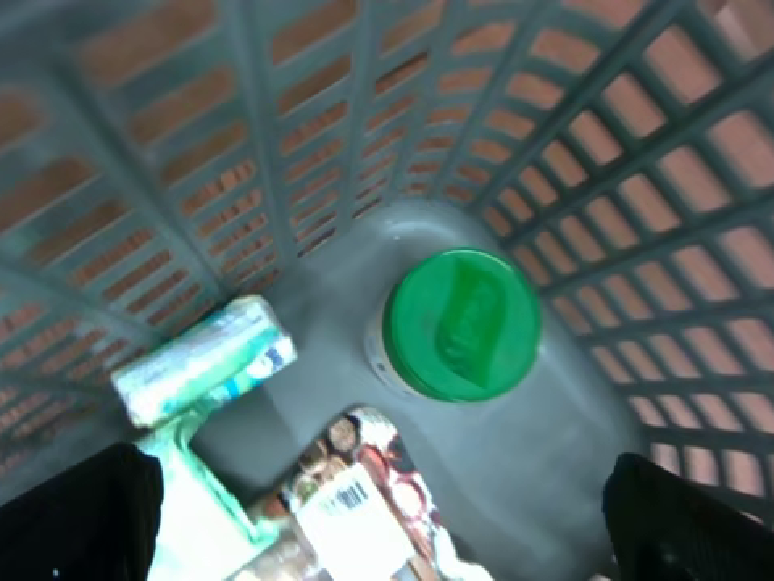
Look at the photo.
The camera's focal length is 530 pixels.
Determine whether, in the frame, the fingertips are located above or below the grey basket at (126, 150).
Below
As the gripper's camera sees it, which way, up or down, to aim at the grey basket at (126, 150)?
Up
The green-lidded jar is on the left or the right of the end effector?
Right
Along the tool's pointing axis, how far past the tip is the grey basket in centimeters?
4.5 cm
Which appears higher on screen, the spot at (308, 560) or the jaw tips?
The jaw tips
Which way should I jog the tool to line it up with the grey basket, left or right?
Left
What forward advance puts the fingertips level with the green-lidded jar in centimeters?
11.6 cm
